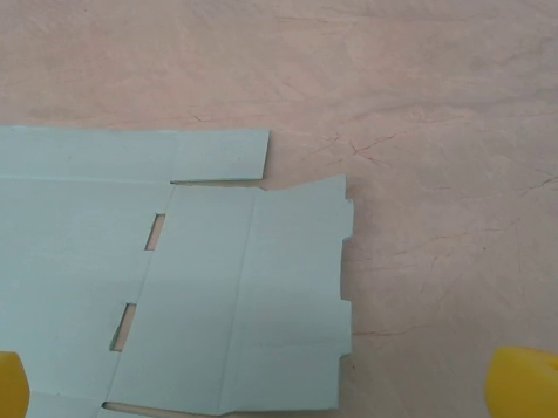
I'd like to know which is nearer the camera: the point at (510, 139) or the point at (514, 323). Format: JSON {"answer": "point at (514, 323)"}
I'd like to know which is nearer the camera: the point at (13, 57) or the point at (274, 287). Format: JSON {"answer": "point at (274, 287)"}
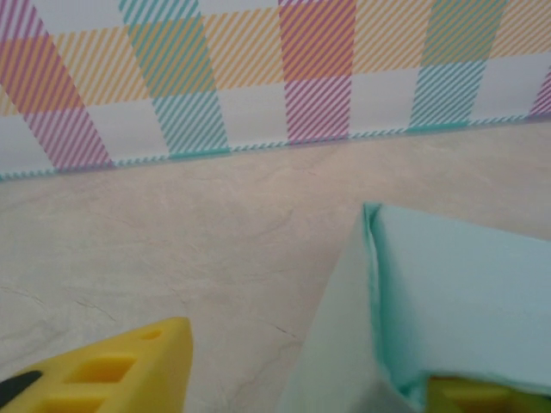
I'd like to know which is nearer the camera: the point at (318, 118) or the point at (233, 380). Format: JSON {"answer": "point at (233, 380)"}
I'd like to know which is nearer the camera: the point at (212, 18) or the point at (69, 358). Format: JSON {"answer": "point at (69, 358)"}
